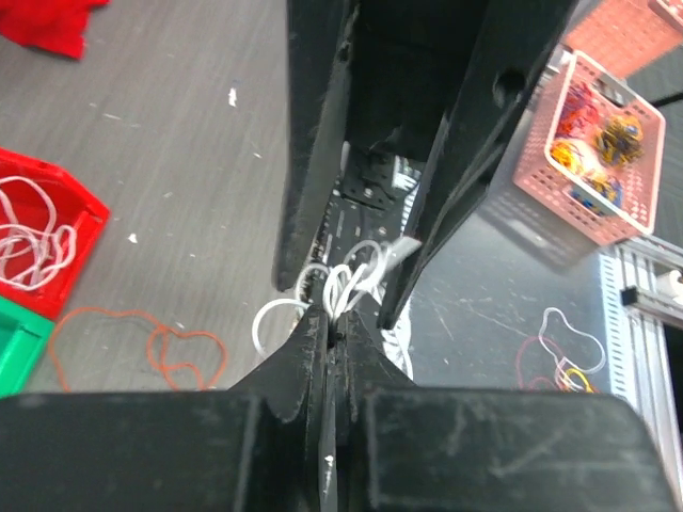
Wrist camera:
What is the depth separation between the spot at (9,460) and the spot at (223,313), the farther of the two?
462 mm

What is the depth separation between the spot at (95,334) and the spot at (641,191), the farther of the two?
323 mm

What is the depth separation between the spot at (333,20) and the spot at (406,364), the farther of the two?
419 mm

